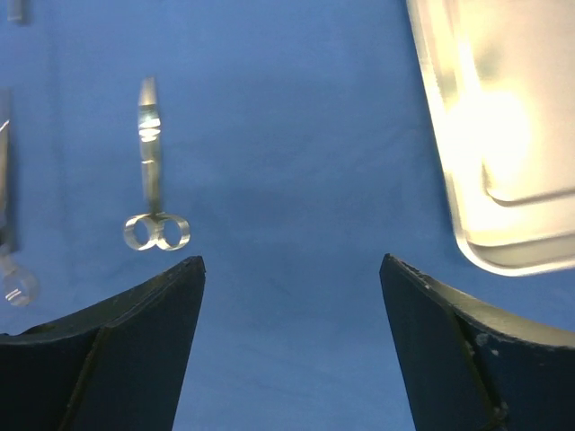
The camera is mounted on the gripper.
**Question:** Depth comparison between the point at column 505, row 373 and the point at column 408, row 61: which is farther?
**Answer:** The point at column 408, row 61.

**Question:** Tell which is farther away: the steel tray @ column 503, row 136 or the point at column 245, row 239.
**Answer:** The point at column 245, row 239.

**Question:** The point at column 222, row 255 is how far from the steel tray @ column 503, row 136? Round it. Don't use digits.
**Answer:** Twenty-two centimetres.

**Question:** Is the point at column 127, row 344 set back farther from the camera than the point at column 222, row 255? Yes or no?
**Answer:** No.

